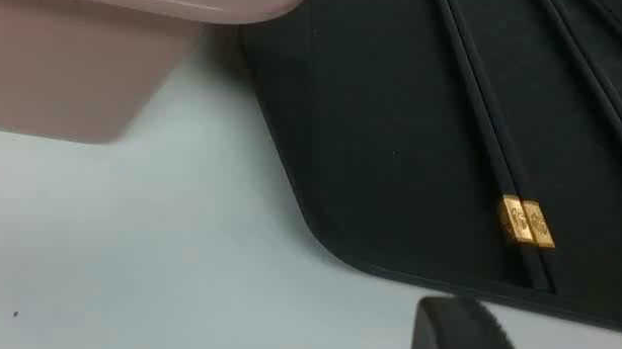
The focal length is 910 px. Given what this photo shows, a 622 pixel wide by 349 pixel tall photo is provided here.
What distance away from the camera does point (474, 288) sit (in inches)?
11.49

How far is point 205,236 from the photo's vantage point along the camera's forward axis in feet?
0.902

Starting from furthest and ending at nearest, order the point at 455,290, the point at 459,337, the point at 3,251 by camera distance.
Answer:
the point at 455,290
the point at 3,251
the point at 459,337

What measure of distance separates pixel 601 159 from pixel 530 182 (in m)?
0.042

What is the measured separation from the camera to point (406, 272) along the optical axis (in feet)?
0.934

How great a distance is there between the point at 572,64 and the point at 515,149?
0.254ft

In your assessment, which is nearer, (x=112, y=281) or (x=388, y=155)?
(x=112, y=281)

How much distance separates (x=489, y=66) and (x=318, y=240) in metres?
0.143

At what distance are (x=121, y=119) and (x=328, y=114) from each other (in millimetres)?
87

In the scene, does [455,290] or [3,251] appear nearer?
[3,251]

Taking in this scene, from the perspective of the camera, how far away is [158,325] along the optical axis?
0.813 ft

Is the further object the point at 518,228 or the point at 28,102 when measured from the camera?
the point at 518,228

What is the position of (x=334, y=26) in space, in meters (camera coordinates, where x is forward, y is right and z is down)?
(0.364, 0.009, -0.059)

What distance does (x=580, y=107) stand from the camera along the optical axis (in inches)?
15.38

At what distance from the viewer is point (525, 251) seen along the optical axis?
1.030 feet

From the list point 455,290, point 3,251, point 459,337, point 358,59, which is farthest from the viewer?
point 358,59

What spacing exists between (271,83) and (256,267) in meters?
0.069

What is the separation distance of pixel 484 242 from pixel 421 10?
123 millimetres

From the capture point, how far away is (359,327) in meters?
0.274

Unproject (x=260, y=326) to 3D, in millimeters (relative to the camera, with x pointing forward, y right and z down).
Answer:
(261, -14, 43)

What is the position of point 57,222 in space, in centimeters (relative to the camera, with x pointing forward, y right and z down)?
(25.7, -7.3, 1.4)

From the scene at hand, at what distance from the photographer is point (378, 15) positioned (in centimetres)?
38.1

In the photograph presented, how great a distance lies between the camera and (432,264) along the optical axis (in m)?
0.292
